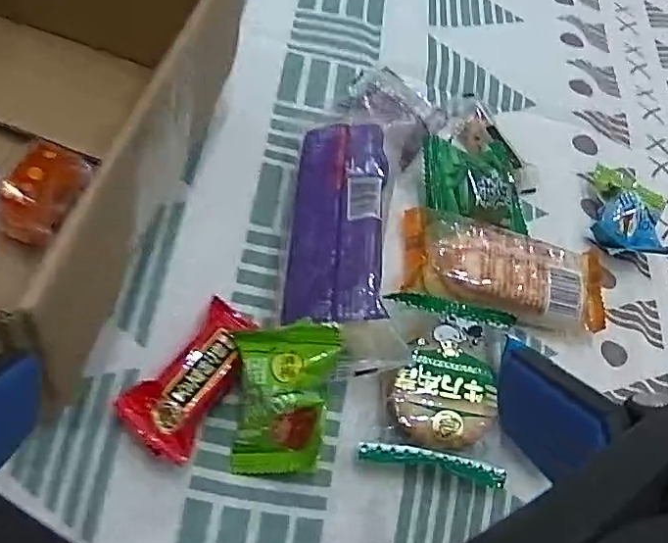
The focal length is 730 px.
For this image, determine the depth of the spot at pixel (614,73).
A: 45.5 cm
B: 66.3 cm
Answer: A
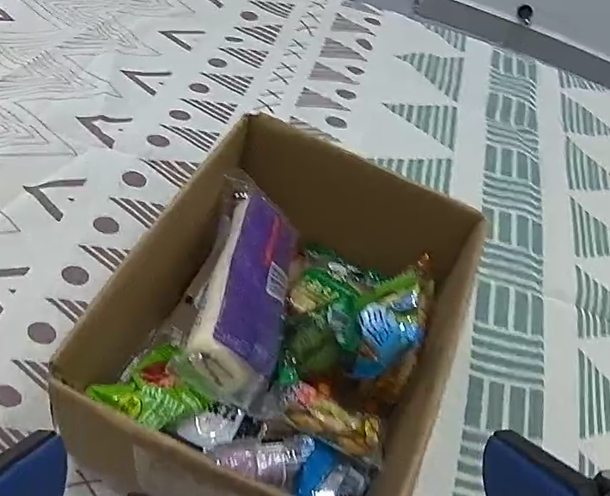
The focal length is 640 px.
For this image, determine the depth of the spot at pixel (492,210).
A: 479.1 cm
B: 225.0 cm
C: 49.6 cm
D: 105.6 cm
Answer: C
